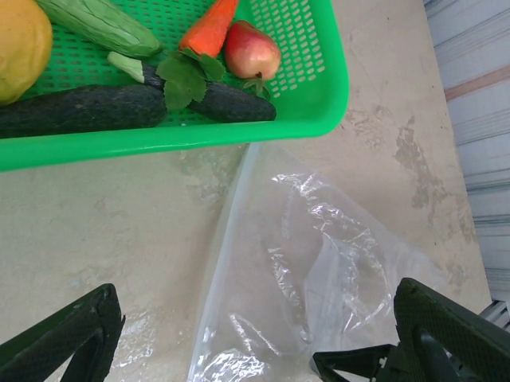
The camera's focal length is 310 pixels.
how wide is the red apple located at column 252, row 53, more than 40 millimeters? Format: JSON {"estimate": true}
Please report the distance between the lens and the red apple located at column 252, row 53. In mm, please. Format: JSON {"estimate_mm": 312}
